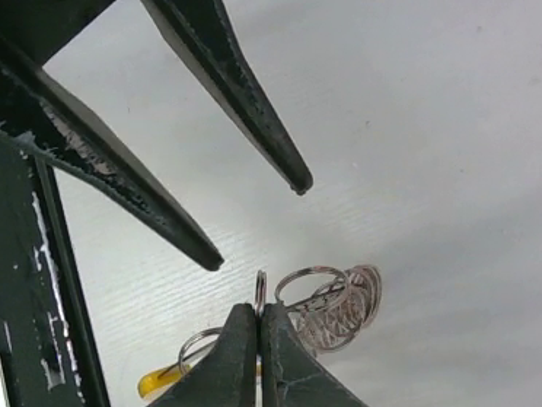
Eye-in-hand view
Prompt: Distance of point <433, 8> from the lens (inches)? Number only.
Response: 13.2

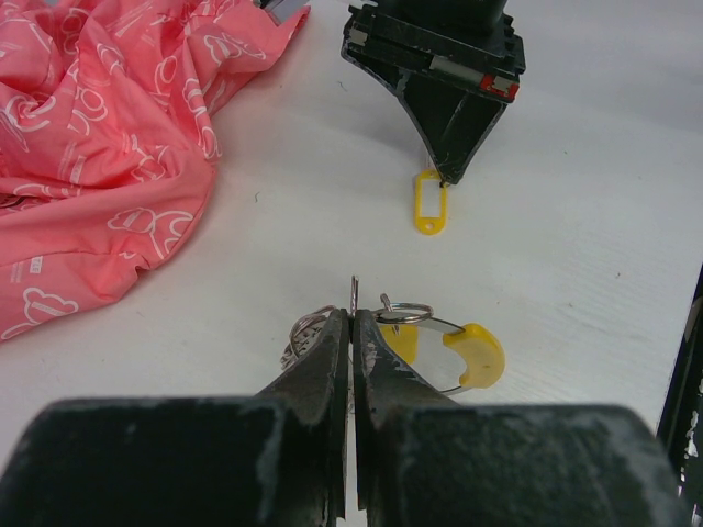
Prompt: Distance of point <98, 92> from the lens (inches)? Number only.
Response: 13.4

